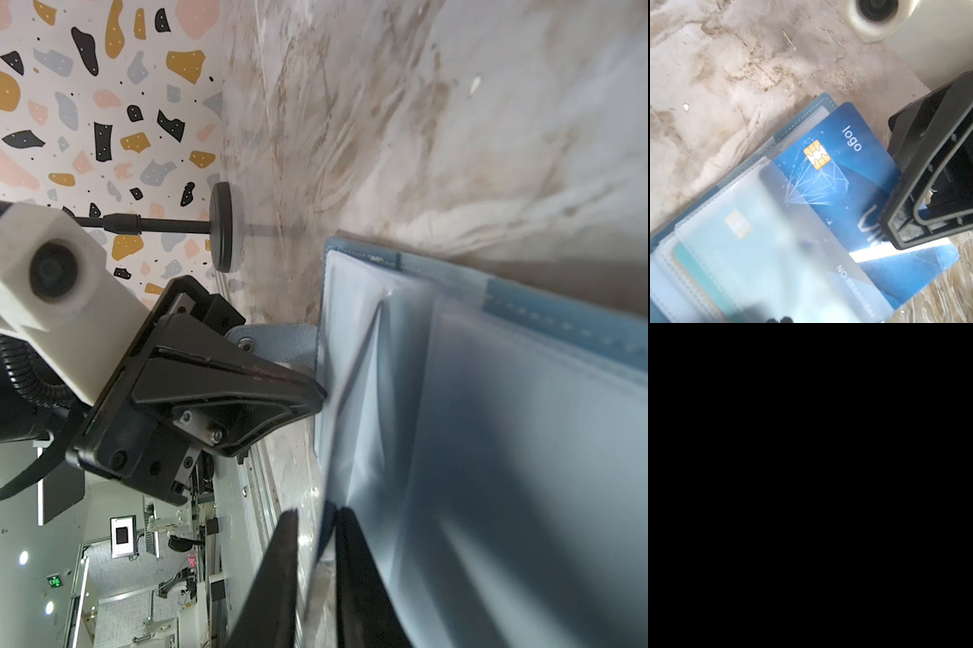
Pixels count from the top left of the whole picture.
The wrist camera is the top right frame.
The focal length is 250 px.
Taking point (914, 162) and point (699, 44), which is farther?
point (699, 44)

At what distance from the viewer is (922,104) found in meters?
0.155

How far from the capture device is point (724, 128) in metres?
0.133

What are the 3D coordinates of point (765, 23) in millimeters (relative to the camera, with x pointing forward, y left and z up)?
(197, 36, 95)

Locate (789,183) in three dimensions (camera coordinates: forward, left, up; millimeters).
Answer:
(117, 11, -10)

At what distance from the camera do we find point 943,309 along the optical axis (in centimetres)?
17.4

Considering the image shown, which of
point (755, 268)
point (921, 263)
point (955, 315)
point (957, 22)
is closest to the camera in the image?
point (755, 268)

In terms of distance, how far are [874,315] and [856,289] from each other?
0.043ft

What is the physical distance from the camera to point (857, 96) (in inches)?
9.01

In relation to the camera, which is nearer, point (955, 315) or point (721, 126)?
point (721, 126)

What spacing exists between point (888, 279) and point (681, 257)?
0.089 metres

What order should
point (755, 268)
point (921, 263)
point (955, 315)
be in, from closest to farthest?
1. point (755, 268)
2. point (921, 263)
3. point (955, 315)

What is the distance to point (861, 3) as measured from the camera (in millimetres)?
139

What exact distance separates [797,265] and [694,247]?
1.74 inches

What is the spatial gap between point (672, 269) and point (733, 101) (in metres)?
0.093

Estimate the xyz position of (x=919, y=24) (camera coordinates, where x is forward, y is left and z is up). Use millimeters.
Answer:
(148, -54, 65)

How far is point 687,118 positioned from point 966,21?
0.465ft

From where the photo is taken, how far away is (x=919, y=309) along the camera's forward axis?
160 mm

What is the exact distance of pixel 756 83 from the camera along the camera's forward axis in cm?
16.3

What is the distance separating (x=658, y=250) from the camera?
8.2cm

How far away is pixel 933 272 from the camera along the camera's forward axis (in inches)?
4.66

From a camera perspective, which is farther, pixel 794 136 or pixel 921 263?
pixel 794 136
